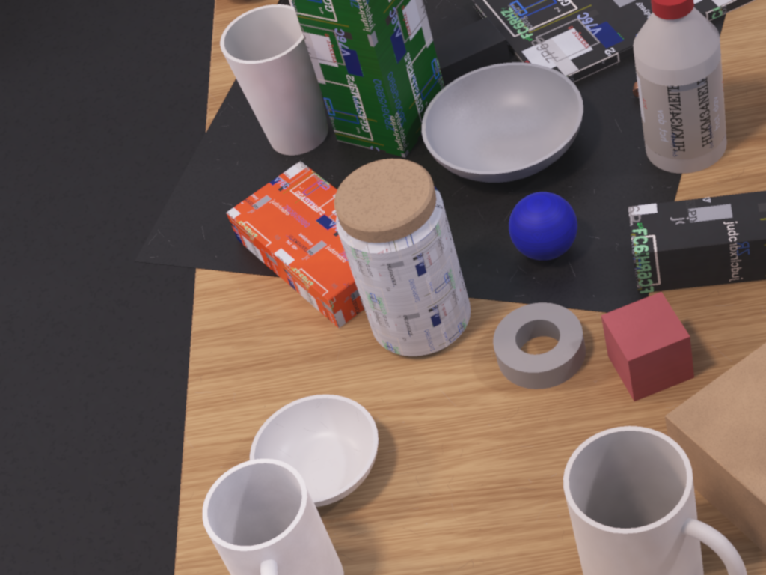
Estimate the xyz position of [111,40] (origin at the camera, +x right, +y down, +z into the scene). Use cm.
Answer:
(-54.3, -49.2, 298.1)

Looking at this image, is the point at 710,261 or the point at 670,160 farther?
the point at 670,160

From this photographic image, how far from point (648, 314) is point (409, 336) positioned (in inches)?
6.76

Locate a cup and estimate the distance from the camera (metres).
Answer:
[278, 78], 1.198 metres

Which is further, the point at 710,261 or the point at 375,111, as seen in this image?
the point at 375,111

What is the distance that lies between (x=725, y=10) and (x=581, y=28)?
122 mm

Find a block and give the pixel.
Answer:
[470, 49]

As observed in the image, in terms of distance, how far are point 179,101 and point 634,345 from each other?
6.318ft

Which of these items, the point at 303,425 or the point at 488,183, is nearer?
the point at 303,425

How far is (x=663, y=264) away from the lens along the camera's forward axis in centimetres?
106.2

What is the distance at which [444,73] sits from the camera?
127.3 centimetres

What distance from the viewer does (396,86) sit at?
47.03 inches

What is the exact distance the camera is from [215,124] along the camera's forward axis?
52.01 inches

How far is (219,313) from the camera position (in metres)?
1.17

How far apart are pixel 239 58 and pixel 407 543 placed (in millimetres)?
457

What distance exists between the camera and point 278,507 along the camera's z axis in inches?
38.34

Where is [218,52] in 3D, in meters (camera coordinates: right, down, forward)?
(-0.154, -0.218, 1.391)

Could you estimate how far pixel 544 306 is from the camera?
3.524 ft

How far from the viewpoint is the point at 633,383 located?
1.01 metres
